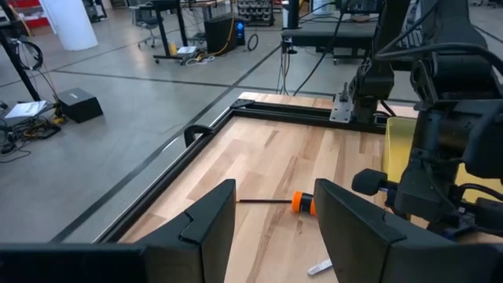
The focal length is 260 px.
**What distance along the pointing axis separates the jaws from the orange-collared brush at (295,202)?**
285 millimetres

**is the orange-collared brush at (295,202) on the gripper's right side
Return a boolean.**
True

